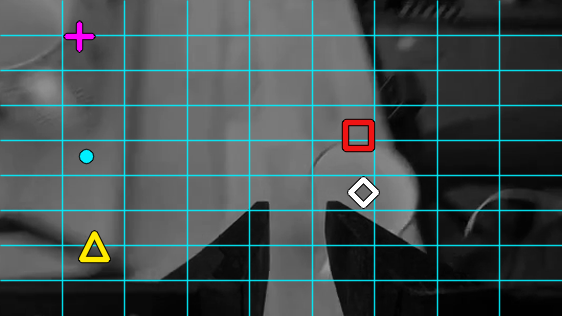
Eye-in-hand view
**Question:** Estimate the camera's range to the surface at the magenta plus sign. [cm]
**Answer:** 26.1 centimeters

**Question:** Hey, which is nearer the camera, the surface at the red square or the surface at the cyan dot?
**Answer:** the surface at the cyan dot

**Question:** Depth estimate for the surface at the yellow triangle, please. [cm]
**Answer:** 27.3 centimeters

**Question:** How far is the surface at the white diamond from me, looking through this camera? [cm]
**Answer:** 28.1 centimeters

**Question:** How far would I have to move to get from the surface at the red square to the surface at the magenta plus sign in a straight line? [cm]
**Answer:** 30.1 centimeters

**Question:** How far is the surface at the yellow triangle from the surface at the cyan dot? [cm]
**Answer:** 8.8 centimeters

